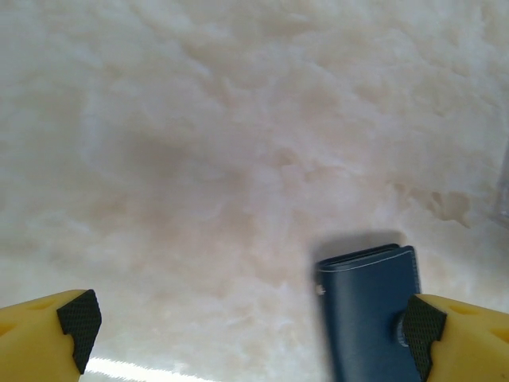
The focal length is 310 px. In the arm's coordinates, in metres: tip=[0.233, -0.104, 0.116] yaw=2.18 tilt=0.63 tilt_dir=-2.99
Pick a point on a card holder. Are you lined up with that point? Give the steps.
Card holder: at (370, 310)
Going straight down, the gripper lands at: (198, 265)
Offset right in the image ≈ 0.107 m
Offset up in the image ≈ -0.028 m
Image right, in the arm's axes = (cos(yaw), sin(yaw)) = (cos(2.18), sin(2.18)) = (-0.572, 0.820)
Image up, in the arm's axes = (-sin(yaw), cos(yaw)) = (-0.820, -0.572)
Move = offset right × image right + offset up × image up = 0.107 × (-0.572, 0.820) + (-0.028) × (-0.820, -0.572) = (-0.038, 0.104) m
New position = tip + move = (0.233, -0.104) + (-0.038, 0.104) = (0.195, 0.000) m
Distance to move = √((-0.038)² + 0.104²) = 0.111 m
Lined up (within 0.02 m)? 0.111 ≥ 0.02, so no
